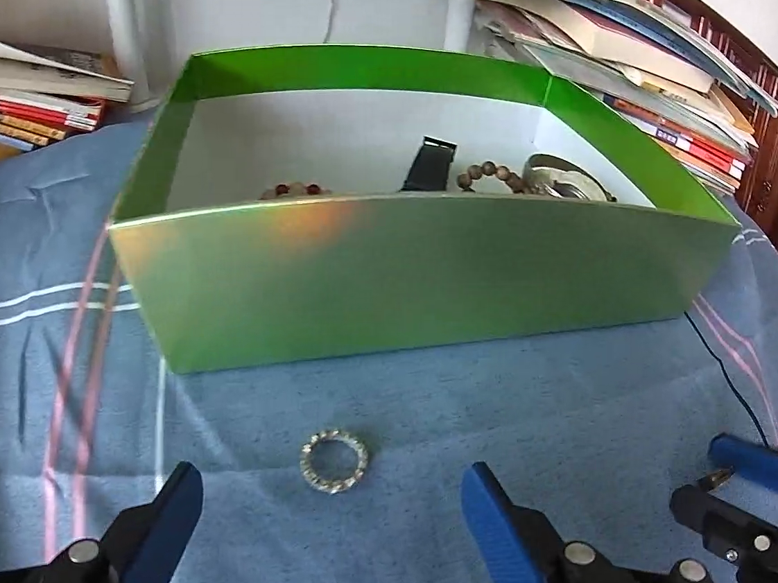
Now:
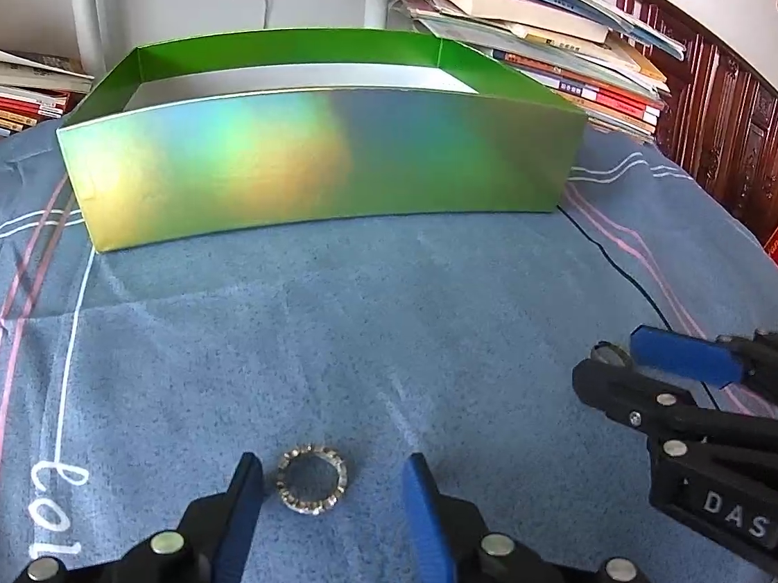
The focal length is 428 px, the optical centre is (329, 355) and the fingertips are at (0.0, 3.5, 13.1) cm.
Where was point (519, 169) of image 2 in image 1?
[655, 279]
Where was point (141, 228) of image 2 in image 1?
[228, 350]
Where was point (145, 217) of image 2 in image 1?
[232, 339]
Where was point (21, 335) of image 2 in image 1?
[84, 503]
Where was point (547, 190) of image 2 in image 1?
[679, 298]
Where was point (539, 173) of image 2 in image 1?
[675, 282]
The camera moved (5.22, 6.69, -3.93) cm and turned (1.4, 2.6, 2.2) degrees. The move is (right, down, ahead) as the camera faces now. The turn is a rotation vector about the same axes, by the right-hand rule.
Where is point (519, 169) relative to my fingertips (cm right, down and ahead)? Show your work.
Match in image 1: (655, 279)
Lens distortion: too large to triangulate
Depth ≈ 20.7 cm
Right of the camera ≈ 10.6 cm
Down from the camera ≈ -10.5 cm
Offset = (right, down, depth) − fingertips = (10.6, -10.5, 20.7) − (0.0, 3.5, 13.1) = (10.6, -14.0, 7.6) cm
Would closing now pinch that exact spot? no
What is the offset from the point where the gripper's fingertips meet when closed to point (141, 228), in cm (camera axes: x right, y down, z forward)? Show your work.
Match in image 1: (228, 350)
Lens distortion: too large to triangulate
Depth ≈ 19.1 cm
Right of the camera ≈ -9.3 cm
Down from the camera ≈ -6.3 cm
Offset = (right, down, depth) − fingertips = (-9.3, -6.3, 19.1) − (0.0, 3.5, 13.1) = (-9.3, -9.8, 6.0) cm
Would closing now pinch that exact spot? no
